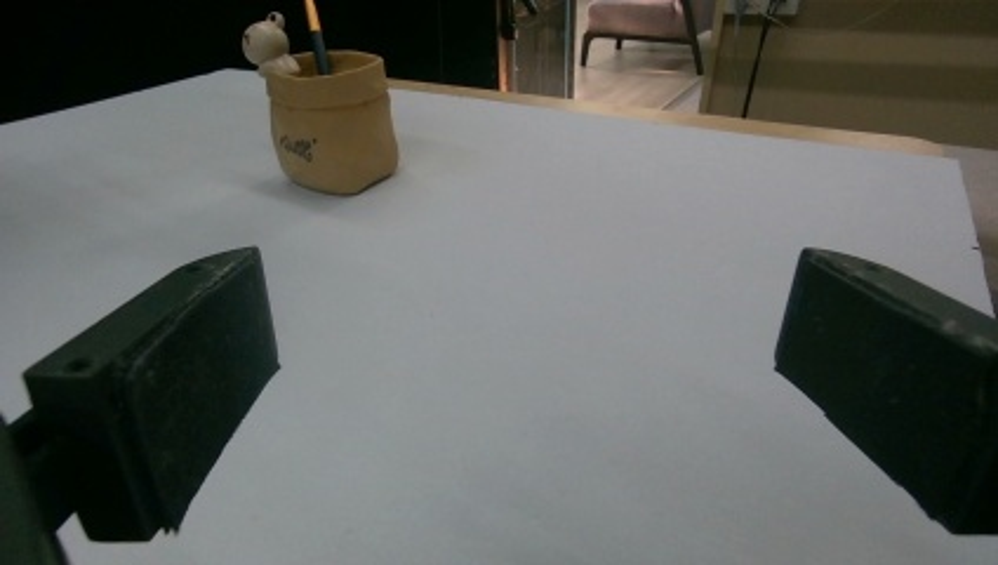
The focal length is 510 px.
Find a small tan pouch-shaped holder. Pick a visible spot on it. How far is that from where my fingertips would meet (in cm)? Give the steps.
Where the fingertips would meet: at (538, 311), depth ≈ 11.2 cm
Small tan pouch-shaped holder: at (330, 111), depth ≈ 30.6 cm
Ahead = object depth − fingertip depth = 30.6 − 11.2 = 19.4 cm
Right of the fingertips ≈ -10.9 cm
Down from the fingertips ≈ -10.8 cm
Straight-line distance = √(ahead² + right² + down²) = √(19.4² + (-10.9)² + (-10.8)²) = 24.7 cm
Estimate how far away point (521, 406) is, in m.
0.18
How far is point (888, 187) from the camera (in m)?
0.31
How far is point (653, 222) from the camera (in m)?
0.29
